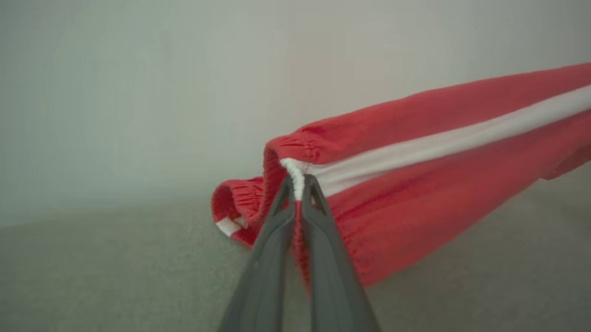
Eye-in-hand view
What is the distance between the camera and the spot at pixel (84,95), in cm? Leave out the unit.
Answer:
29.9
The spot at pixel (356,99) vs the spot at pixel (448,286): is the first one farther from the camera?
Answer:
Yes.
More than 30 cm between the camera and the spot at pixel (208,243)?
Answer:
No.
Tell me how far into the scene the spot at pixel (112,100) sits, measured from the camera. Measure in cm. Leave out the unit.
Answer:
31.2
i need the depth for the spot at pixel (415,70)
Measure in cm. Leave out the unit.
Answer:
41.1
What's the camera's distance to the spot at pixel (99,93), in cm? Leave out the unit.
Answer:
30.4
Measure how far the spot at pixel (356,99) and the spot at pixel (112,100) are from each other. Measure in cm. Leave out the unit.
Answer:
38.8
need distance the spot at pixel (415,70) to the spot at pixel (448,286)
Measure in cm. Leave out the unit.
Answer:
38.6
